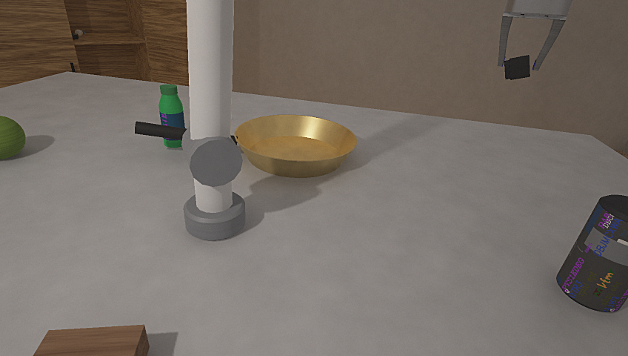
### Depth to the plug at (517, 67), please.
602 mm

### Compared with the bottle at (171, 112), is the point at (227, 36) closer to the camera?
Yes

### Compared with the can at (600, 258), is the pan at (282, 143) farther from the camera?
Yes

